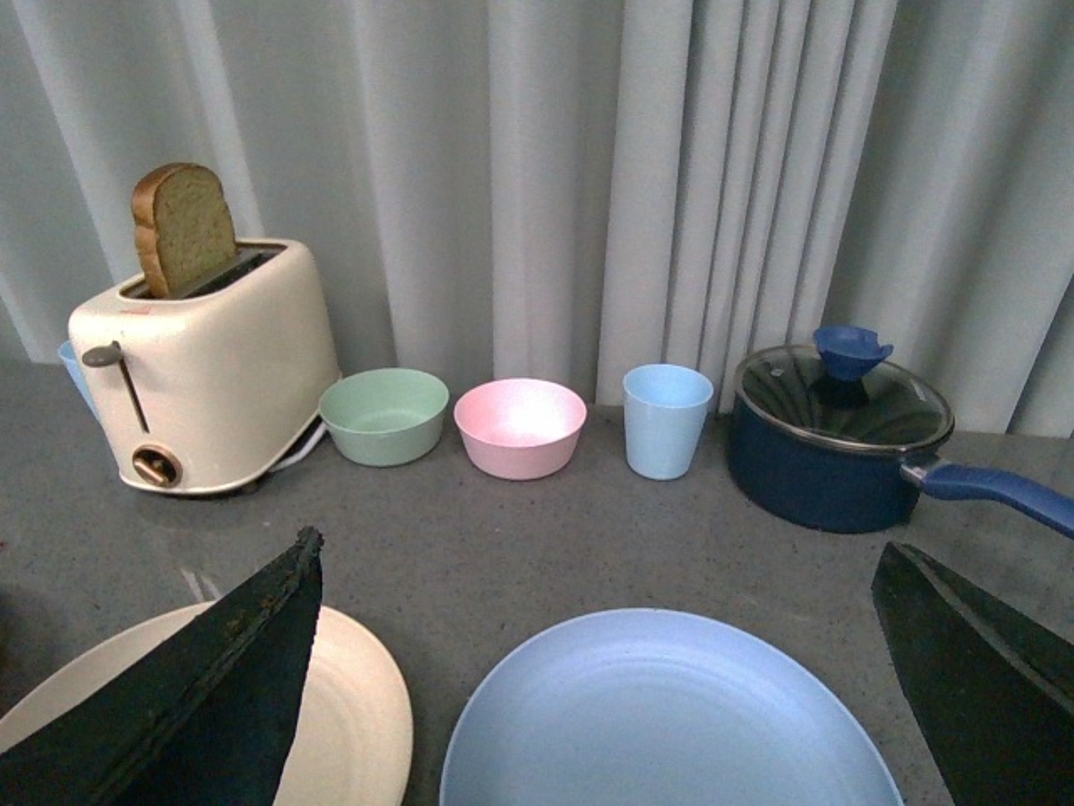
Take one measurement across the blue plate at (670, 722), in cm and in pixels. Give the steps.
Real span ≈ 20.7 cm
Opposite edges: (465, 706), (844, 706)
Span in the image = 844 - 465 = 379 px
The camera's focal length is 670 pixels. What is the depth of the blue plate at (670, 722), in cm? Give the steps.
Distance = focal length * real span / span in the image = 670 * 20.7 / 379 = 36.6 cm
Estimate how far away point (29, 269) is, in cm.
71.6
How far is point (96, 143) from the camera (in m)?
0.605
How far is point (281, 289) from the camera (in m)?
0.571
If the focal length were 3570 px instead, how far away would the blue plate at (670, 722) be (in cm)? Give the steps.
Distance = focal length * real span / span in the image = 3570 * 20.7 / 379 = 195.0 cm
